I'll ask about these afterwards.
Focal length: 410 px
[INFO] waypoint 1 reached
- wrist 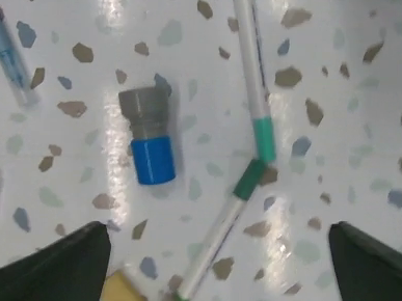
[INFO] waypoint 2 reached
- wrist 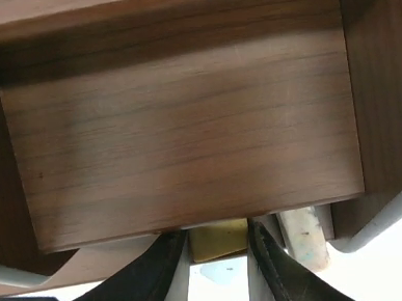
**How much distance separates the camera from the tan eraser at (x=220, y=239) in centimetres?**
13.8

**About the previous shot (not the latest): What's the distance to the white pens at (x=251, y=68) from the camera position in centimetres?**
28.6

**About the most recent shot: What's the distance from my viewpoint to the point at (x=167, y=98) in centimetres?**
10.8

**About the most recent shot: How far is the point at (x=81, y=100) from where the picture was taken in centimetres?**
10.9

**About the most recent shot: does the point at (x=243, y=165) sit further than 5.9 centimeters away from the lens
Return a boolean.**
True

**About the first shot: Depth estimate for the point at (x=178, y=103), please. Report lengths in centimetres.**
29.7

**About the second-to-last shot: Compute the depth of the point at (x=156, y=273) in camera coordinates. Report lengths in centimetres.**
30.9

